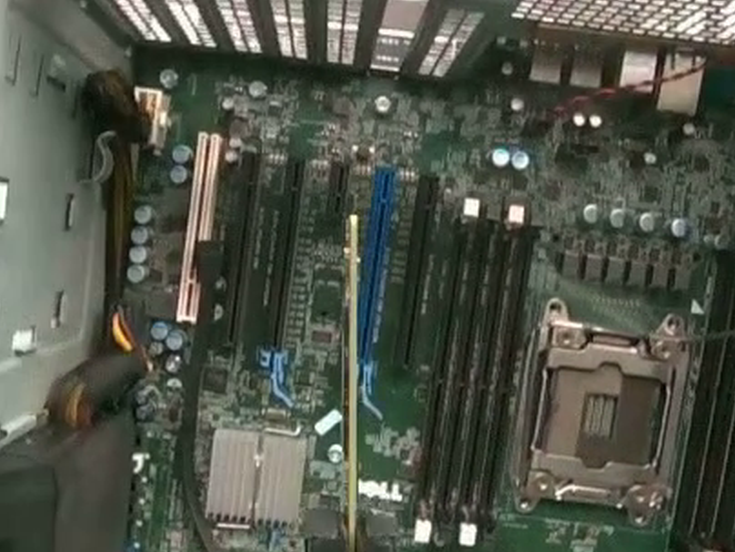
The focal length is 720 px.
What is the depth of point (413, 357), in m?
0.333
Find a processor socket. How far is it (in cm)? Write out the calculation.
Position in the image: (601, 390)
Edge pixels: (588, 501), (611, 331)
Size in the image = sqrt((611 - 588)^2 + (501 - 331)^2) = 172 px
Actual size ≈ 8.1 cm
Distance from the camera = focal length * actual size / size in the image = 720 * 8.1 / 172 = 33.9 cm
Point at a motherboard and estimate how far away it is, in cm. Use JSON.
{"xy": [590, 263], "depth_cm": 32.8}
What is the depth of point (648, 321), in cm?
33.7
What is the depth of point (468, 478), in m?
0.341
